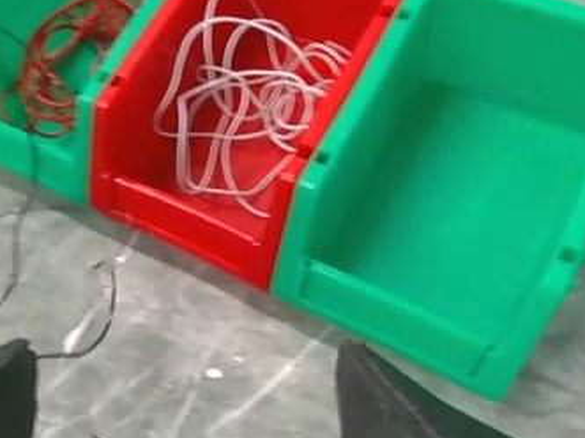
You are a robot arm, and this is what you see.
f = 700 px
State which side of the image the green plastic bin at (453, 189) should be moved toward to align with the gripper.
left
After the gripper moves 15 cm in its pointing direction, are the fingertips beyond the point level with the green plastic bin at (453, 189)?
no
